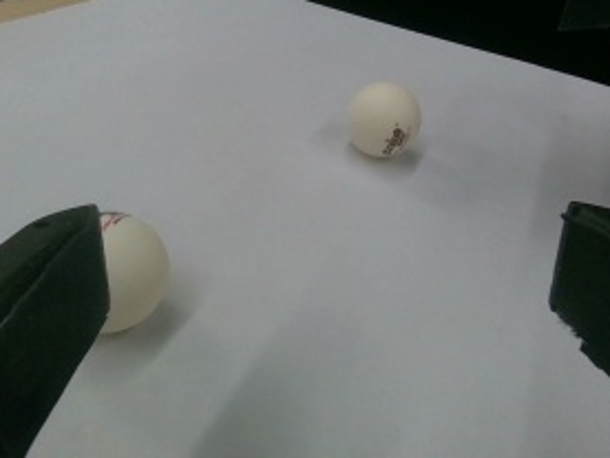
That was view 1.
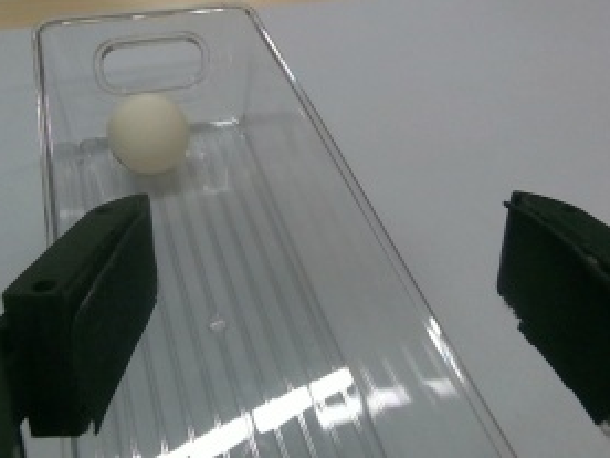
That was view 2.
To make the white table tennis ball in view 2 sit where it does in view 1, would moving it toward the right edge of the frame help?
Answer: yes
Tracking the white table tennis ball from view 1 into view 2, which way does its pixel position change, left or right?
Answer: left
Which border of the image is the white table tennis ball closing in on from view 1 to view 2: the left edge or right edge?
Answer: left edge
